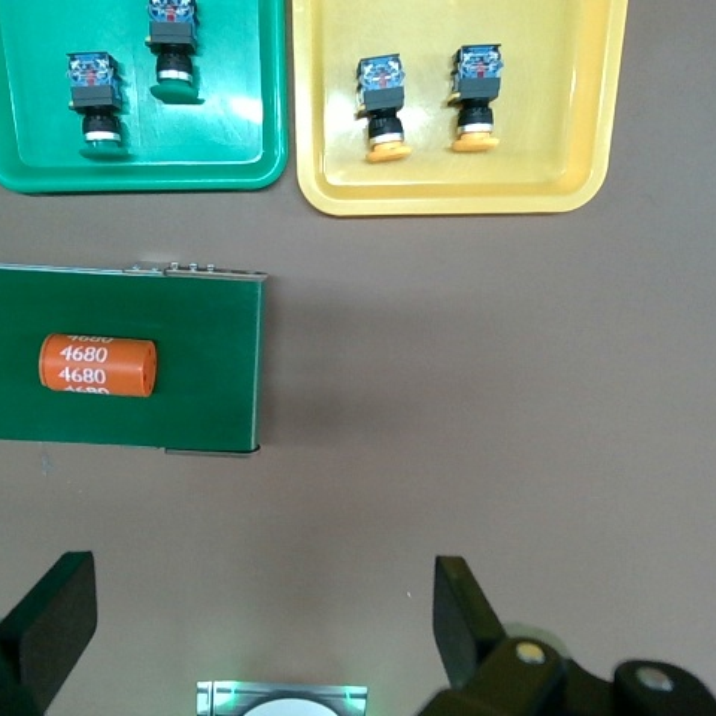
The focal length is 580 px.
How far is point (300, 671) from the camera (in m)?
0.66
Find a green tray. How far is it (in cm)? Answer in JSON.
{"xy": [225, 142], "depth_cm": 49.9}
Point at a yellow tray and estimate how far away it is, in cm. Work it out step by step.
Location: (561, 51)
Endpoints: (296, 108), (613, 108)
Size in pixels = 613 - 296 = 317 px
Physical size: about 26.4 cm
Depth = focal length * physical size / size in pixels = 580 * 26.4 / 317 = 48.3 cm
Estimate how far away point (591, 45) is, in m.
0.47
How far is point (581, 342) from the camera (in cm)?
55.7
